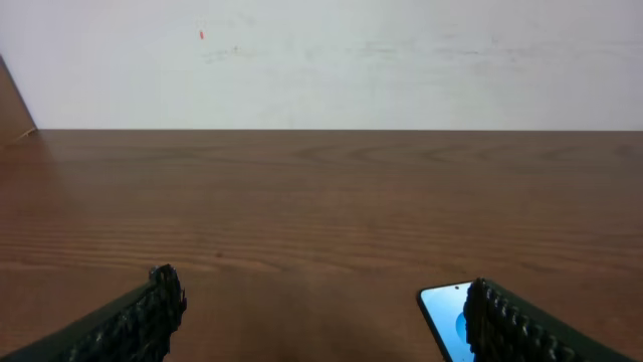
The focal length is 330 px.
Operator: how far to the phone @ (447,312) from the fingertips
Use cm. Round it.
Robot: Approximately 22 centimetres.
